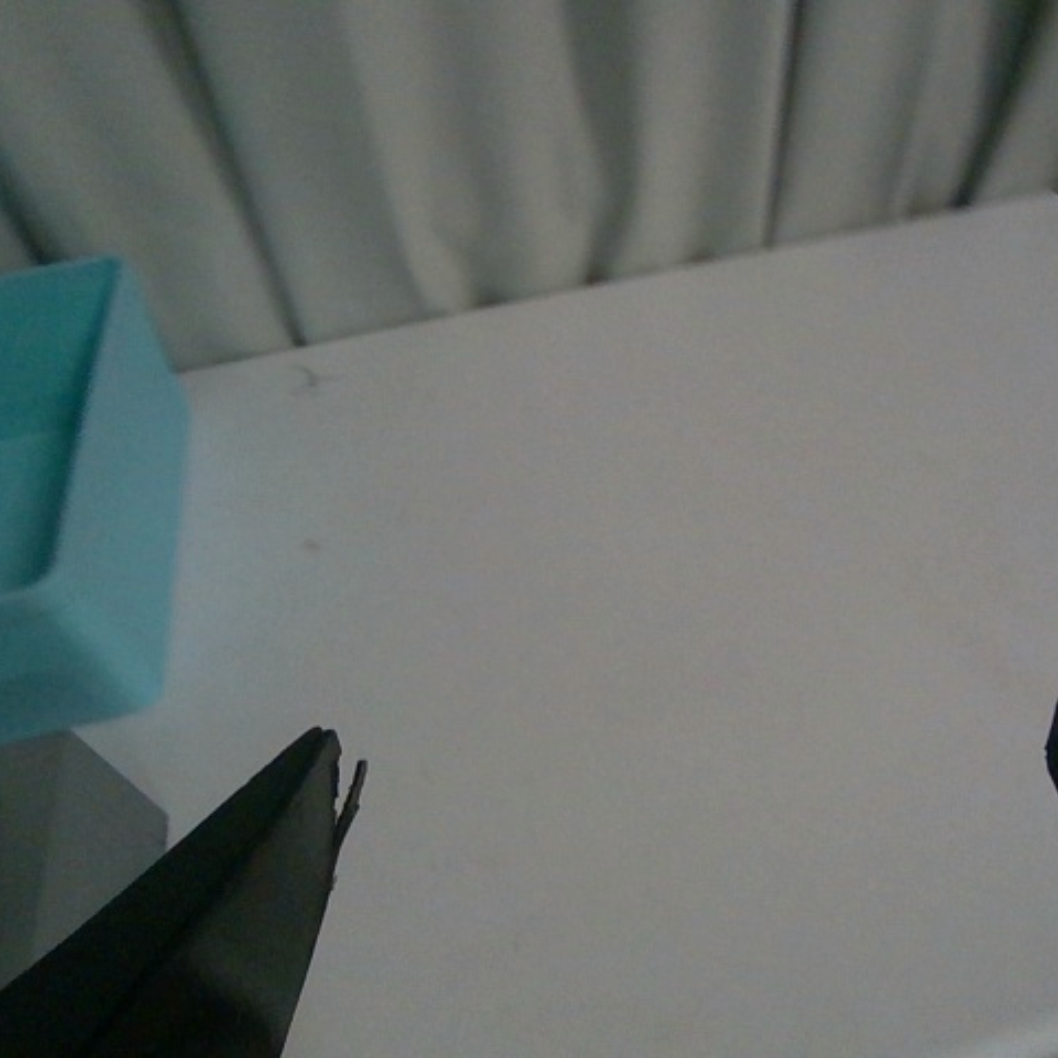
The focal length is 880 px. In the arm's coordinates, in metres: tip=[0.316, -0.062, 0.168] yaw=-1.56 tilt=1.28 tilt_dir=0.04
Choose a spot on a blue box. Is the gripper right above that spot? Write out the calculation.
Blue box: pixel (93, 596)
Spot straight below the gripper: below the picture
Offset right in the picture ≈ -0.222 m
Offset up in the picture ≈ 0.170 m
Picture right, in the arm's axes = (cos(yaw), sin(yaw)) = (cos(-1.56), sin(-1.56)) = (0.011, -1.000)
Picture up, in the arm's axes = (-sin(yaw), cos(yaw)) = (1.000, 0.011)
Move = offset right · picture right + offset up · picture up = -0.222 · (0.011, -1.000) + 0.170 · (1.000, 0.011) = (0.168, 0.224) m
New position = tip + move = (0.316, -0.062) + (0.168, 0.224) = (0.484, 0.162) m
Length of the move = √(0.168² + 0.224²) = 0.280 m
Lined up (within 0.02 m)? 0.280 ≥ 0.02, so no
